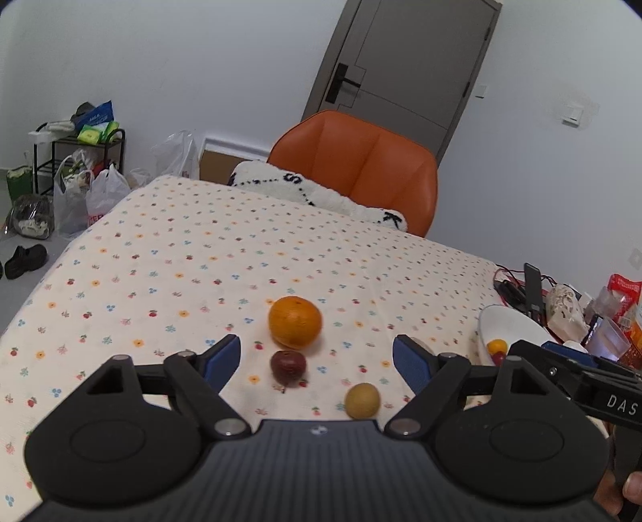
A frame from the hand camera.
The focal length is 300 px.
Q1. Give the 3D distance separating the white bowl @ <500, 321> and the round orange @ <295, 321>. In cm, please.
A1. Roughly 28.1 centimeters.

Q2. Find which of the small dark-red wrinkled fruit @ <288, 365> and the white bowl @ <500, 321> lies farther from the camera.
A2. The white bowl is deeper.

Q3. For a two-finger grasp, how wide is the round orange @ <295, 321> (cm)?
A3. It measures about 4.1 centimeters.

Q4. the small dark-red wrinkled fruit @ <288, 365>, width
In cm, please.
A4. roughly 2.5 centimeters

